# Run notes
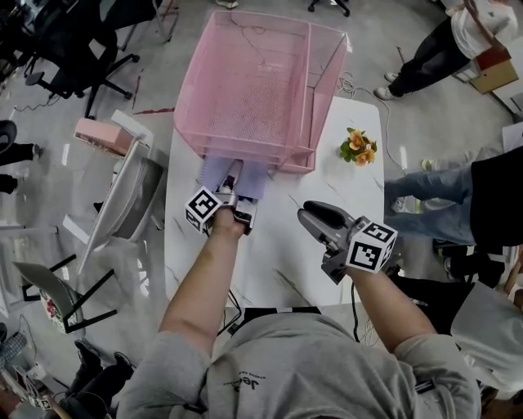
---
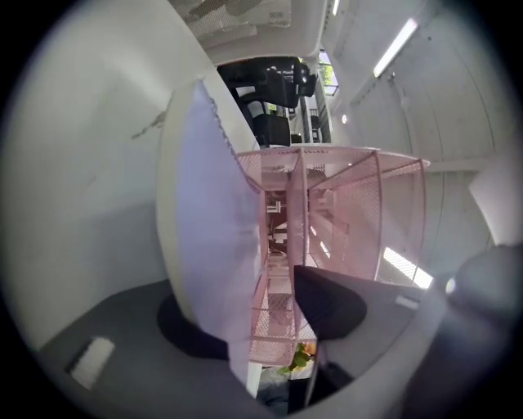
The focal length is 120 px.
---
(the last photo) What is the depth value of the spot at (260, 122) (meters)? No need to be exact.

roughly 1.5 m

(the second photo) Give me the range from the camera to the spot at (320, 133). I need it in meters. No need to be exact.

roughly 2.2 m

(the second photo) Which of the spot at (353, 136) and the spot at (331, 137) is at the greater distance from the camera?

the spot at (353, 136)

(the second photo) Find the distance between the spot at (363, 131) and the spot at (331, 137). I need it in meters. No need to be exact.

roughly 1.2 m

